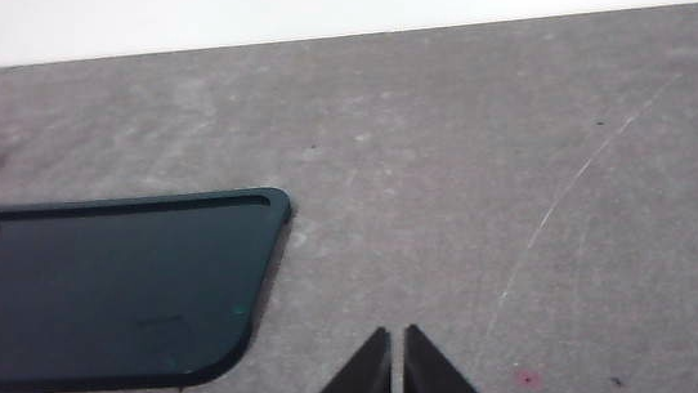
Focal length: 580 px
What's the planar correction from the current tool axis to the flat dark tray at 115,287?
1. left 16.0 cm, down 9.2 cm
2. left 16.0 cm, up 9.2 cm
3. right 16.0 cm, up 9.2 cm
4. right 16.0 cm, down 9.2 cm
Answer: 1
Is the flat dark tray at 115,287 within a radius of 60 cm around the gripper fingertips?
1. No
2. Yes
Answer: 2
